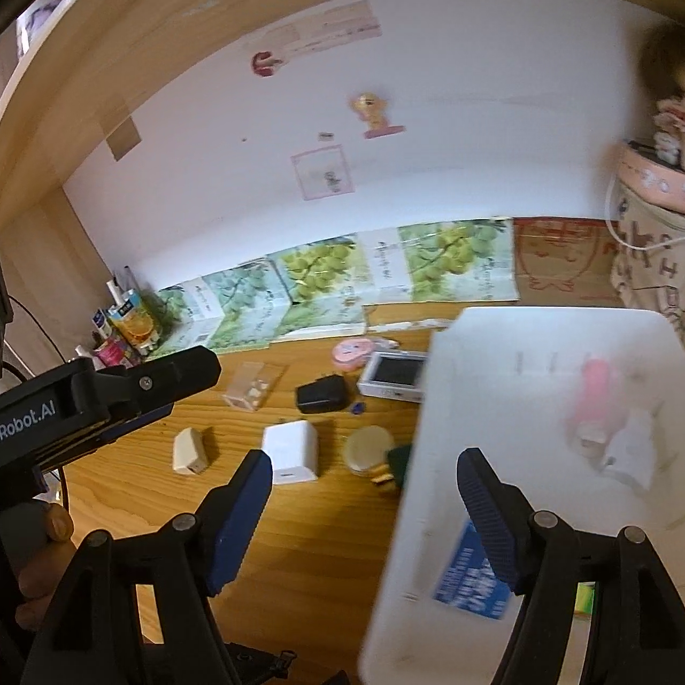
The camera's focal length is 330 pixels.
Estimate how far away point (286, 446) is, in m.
0.313
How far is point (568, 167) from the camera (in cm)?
29.9
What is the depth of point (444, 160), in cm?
34.0
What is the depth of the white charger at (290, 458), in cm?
33.0
